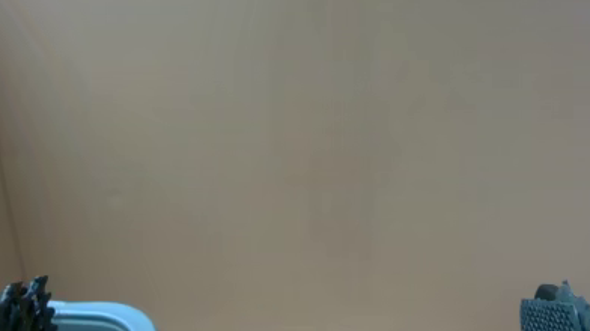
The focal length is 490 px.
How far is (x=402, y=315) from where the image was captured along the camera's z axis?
750mm

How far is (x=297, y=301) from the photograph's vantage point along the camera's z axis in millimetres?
763

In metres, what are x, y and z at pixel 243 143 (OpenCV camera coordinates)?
(-0.072, -0.031, 0.680)

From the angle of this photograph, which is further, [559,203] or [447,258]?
[447,258]

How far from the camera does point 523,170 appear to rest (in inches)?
25.45

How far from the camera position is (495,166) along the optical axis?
2.130 ft

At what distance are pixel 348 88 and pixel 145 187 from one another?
0.334 metres

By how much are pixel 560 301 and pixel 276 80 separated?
1.885 ft

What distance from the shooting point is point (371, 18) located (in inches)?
23.55

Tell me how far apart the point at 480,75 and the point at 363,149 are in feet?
0.575

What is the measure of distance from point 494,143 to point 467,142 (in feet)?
0.113

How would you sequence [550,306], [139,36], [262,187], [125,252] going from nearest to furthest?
[550,306] → [139,36] → [262,187] → [125,252]

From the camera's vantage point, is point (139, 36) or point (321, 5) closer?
point (321, 5)

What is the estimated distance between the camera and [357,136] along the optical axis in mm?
655

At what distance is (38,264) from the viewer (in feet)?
2.628

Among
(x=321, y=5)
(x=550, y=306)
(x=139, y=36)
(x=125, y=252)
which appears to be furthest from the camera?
(x=125, y=252)

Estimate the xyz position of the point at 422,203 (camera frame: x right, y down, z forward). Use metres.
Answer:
(0.175, 0.052, 0.680)

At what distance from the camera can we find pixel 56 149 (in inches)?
28.32

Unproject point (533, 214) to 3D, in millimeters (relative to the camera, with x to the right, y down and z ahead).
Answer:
(322, 65, 667)

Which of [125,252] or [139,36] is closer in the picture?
[139,36]

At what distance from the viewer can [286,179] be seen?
2.267ft

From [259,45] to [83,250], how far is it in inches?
17.32

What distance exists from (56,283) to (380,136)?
1.912 feet
